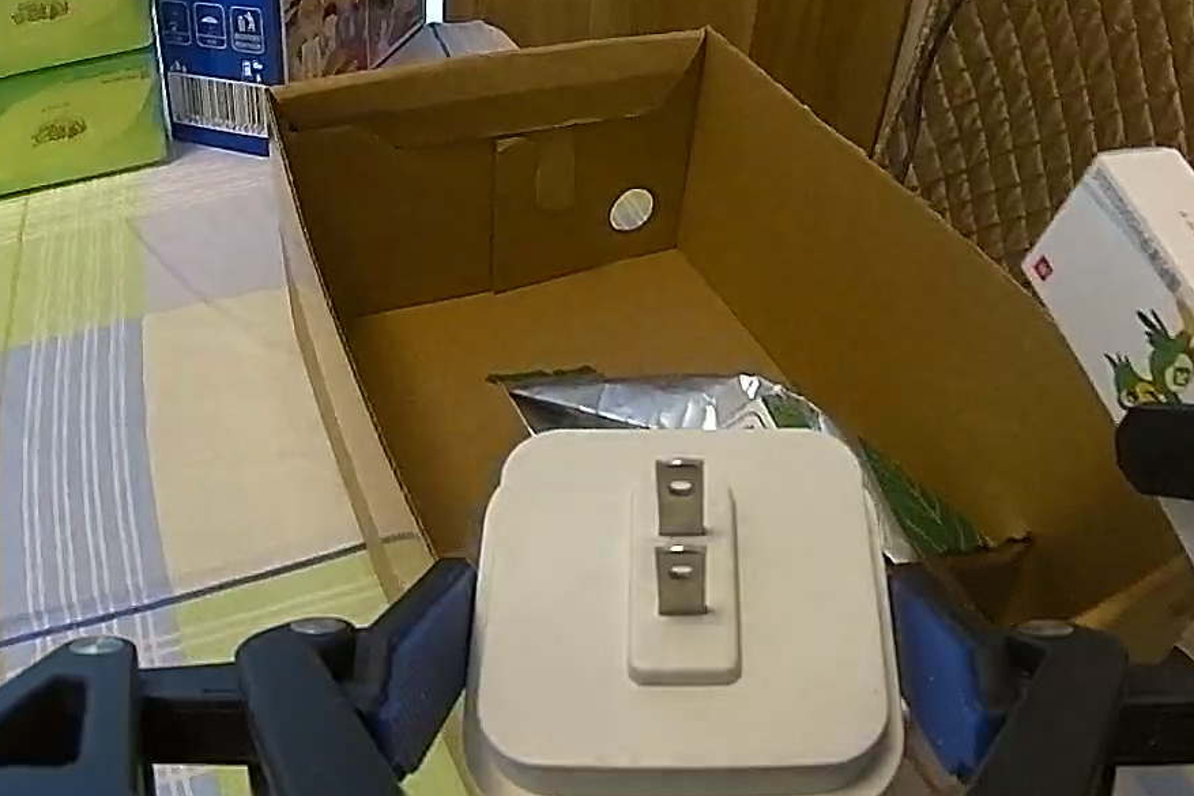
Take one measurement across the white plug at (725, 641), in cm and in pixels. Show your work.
Physical size ≈ 5.5 cm
Endpoints: (474, 641), (892, 641)
Size in pixels = 892 - 474 = 418 px
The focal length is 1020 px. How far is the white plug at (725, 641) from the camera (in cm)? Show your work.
Distance = focal length · physical size / size in pixels = 1020 · 5.5 / 418 = 13.4 cm
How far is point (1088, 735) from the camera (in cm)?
7.7
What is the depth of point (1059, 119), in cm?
80.4
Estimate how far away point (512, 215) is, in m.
0.480
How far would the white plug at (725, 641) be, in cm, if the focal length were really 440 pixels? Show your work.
Distance = focal length · physical size / size in pixels = 440 · 5.5 / 418 = 5.8 cm
